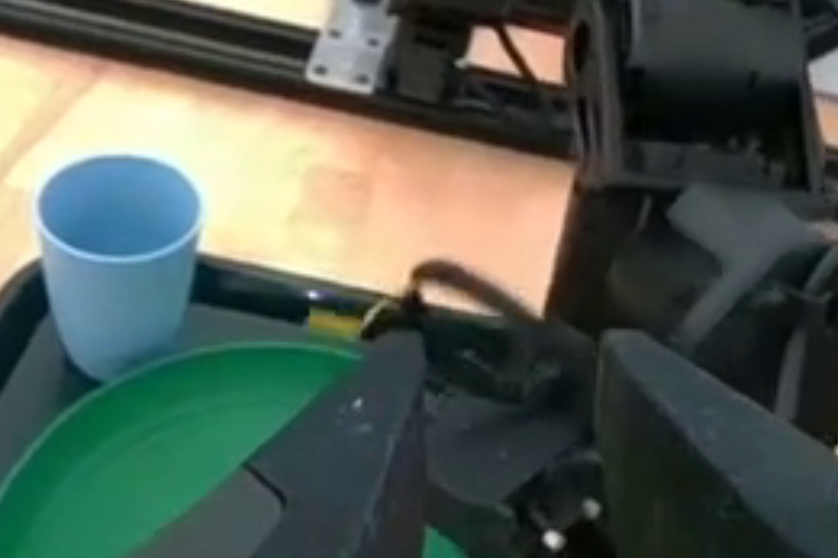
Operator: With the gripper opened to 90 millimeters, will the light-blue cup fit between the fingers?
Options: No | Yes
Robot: Yes
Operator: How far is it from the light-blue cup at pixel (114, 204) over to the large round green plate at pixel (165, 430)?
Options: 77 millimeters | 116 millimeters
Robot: 116 millimeters
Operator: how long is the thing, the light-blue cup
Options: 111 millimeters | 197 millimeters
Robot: 111 millimeters
